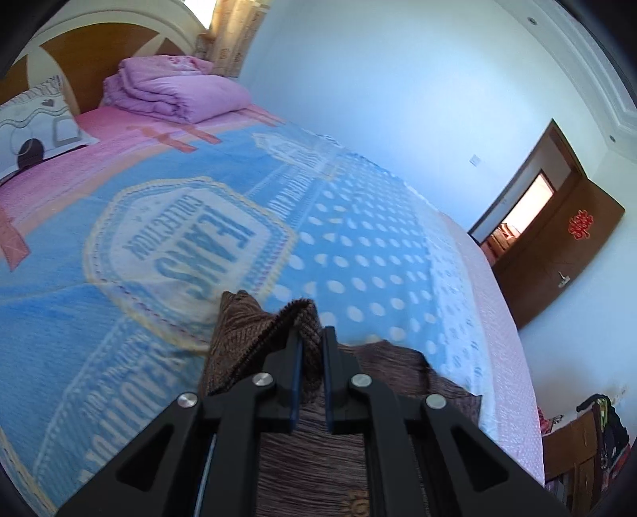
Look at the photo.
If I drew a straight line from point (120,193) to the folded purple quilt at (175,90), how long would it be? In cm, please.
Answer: 50.1
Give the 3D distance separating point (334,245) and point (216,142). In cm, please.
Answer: 45.4
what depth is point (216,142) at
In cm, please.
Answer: 58.2
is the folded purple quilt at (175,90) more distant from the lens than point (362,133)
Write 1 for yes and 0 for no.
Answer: 0
